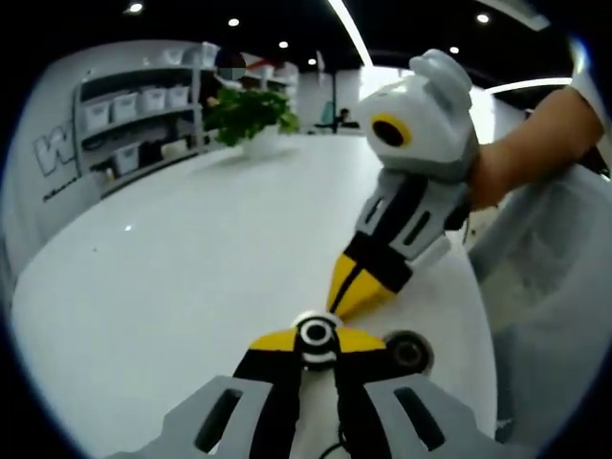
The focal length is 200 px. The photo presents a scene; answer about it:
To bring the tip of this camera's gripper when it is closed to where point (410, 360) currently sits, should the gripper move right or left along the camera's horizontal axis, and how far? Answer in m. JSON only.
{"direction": "right", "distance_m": 0.057}

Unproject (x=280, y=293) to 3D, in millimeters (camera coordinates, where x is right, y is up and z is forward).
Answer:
(-28, -52, 177)

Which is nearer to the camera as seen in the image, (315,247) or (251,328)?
(251,328)

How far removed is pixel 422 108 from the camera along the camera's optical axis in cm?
8.0

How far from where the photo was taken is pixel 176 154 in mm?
1863

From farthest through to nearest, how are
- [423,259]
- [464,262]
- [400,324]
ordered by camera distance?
[464,262], [400,324], [423,259]

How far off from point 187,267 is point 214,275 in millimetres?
43

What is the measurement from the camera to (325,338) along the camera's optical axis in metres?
0.12

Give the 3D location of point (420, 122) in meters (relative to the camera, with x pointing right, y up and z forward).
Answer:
(0.058, 0.060, 0.086)

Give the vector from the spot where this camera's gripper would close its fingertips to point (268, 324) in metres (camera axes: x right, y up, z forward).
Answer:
(-0.038, -0.012, 0.032)

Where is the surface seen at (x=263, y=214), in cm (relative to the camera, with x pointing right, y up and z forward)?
(-7.6, 3.3, 31.0)

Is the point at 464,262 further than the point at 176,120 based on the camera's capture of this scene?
No

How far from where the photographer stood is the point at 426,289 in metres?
0.17

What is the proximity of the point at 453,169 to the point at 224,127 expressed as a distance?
758 millimetres

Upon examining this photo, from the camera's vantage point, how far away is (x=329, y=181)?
45.3cm

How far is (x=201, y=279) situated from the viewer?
0.19m

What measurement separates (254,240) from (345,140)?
4.204 feet

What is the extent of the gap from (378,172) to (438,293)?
1.448ft

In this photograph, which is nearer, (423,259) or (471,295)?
(423,259)

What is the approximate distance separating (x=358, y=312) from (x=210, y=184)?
492 mm

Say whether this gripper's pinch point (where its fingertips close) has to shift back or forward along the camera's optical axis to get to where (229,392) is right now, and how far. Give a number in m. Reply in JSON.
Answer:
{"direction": "back", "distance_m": 0.065}

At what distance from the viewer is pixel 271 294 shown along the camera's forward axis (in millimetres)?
176

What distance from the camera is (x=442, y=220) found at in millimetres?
104

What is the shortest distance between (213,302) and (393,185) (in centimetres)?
18.4

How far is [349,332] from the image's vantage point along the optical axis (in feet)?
0.33

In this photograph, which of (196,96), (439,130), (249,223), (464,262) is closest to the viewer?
(439,130)

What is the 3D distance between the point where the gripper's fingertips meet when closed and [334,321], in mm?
19
